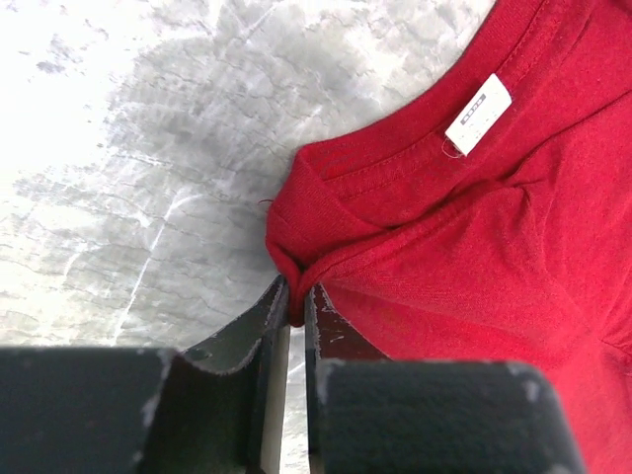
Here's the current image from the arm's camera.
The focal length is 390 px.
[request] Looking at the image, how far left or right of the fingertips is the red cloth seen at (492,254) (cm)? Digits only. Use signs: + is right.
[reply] +9
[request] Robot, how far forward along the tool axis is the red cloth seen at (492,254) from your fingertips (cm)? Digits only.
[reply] 3
